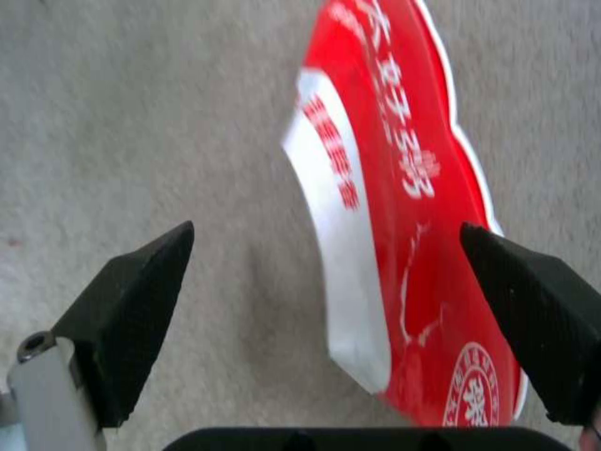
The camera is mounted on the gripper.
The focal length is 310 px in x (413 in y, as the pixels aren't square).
Looking through the camera, the spot at pixel 74,86 is about 0.163 m away.
The spot at pixel 191,129 lies at roughly 0.163 m from the camera.
Relative to the camera, the spot at pixel 577,240 sits at a depth of 0.165 m.
The picture puts the spot at pixel 82,176 at a depth of 0.160 m.
The z-distance from the camera to the spot at pixel 36,323 is 0.160 m.
The distance between the camera and the spot at pixel 194,380 comes out to 0.156 m.
